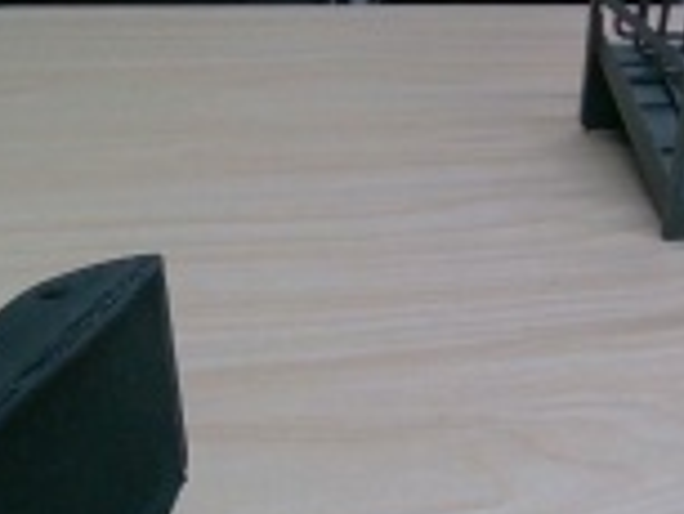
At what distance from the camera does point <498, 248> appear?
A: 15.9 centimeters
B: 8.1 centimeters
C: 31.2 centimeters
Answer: C
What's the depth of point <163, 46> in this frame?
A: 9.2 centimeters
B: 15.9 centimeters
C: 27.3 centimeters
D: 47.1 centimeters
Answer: D
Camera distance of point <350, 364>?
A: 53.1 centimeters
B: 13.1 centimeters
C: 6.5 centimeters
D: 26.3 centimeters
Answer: D
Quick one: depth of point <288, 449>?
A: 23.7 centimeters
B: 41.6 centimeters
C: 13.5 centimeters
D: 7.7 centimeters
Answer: A
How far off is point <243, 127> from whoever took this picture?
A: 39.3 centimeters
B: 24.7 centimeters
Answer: A
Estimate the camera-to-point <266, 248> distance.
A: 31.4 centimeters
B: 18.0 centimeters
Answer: A
